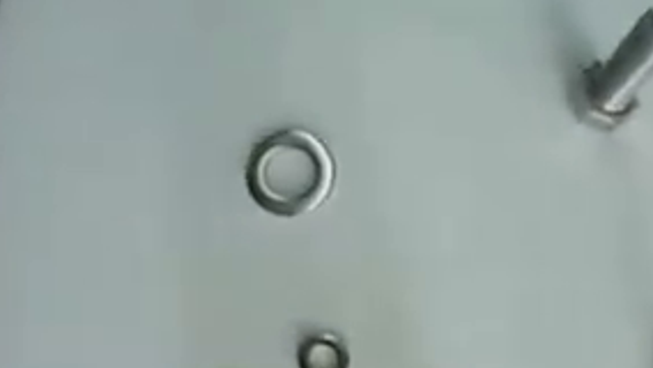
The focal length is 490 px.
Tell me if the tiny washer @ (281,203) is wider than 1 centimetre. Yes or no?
Yes

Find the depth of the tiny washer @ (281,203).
19.0 centimetres

